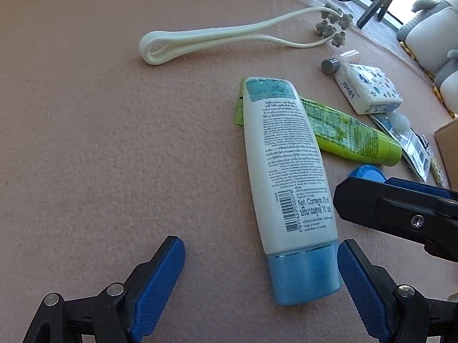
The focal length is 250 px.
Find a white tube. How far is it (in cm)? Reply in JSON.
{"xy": [287, 176], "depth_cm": 13.2}
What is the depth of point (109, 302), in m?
0.062
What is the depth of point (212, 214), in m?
0.135
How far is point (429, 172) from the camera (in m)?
0.274
